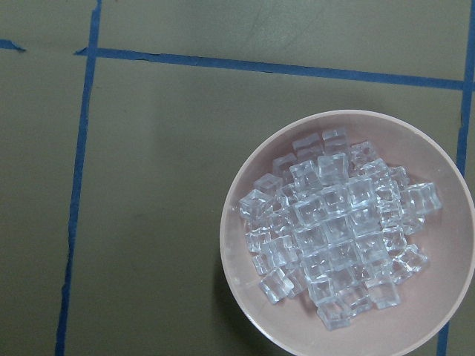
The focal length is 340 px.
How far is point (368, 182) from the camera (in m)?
0.303
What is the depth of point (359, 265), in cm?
31.1
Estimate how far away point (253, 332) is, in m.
0.365
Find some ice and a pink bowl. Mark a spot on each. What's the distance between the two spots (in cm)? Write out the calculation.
Ice: at (274, 285), depth: about 32.0 cm
Pink bowl: at (395, 330), depth: about 29.1 cm
Offset across the image: about 10.4 cm
Depth offset = 32.0 - 29.1 = 2.9 cm
Straight-line distance = sqrt(offset across the image^2 + depth offset^2) = sqrt(10.4^2 + 2.9^2) = 10.8 cm
